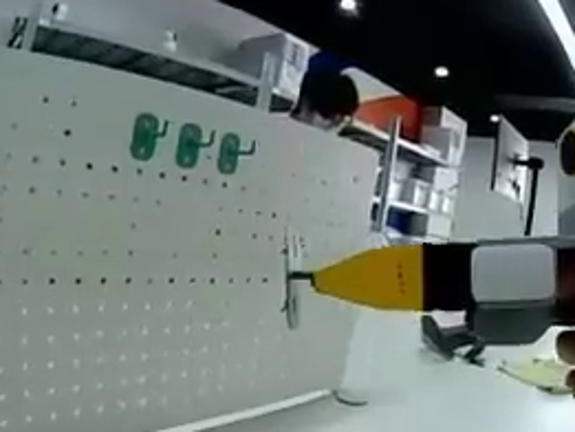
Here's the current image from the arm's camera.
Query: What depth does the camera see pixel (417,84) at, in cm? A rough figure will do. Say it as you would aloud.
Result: Five hundred three centimetres
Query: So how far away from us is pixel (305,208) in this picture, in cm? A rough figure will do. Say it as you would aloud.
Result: Fifty-nine centimetres
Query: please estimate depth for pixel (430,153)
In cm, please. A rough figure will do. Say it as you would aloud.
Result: Four hundred sixty centimetres
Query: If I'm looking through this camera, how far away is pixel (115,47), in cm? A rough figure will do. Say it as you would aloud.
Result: Two hundred twenty-eight centimetres
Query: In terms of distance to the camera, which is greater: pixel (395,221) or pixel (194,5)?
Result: Pixel (395,221)
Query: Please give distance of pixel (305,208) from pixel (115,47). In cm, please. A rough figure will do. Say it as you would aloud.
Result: Two hundred fourteen centimetres
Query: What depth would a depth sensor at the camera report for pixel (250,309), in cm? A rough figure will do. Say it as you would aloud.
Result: Fifty-four centimetres
